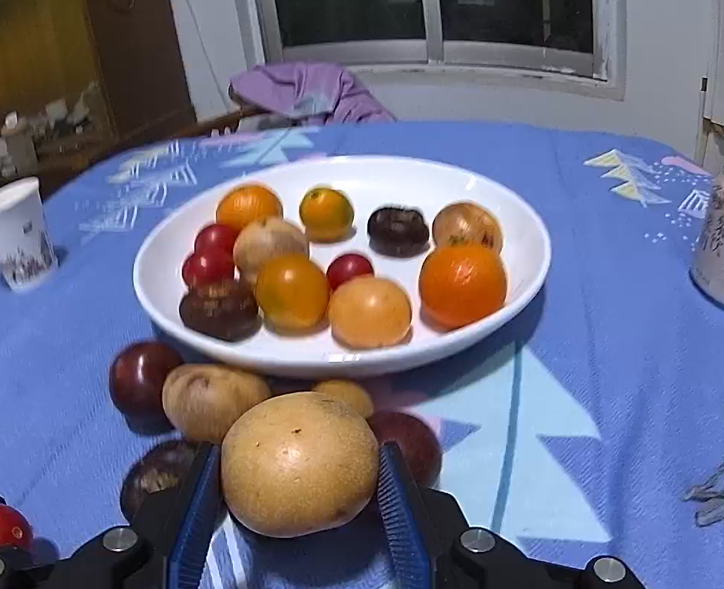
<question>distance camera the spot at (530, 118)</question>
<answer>~123.5 centimetres.</answer>
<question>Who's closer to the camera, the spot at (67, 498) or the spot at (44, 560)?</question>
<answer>The spot at (44, 560).</answer>
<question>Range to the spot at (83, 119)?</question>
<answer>~126.7 centimetres.</answer>
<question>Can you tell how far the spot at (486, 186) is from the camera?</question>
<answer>~32.2 centimetres.</answer>
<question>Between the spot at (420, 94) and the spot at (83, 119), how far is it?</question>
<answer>~110.7 centimetres.</answer>
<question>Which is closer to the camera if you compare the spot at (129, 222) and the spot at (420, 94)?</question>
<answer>The spot at (129, 222).</answer>
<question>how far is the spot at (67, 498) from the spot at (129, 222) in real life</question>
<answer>~31.4 centimetres.</answer>
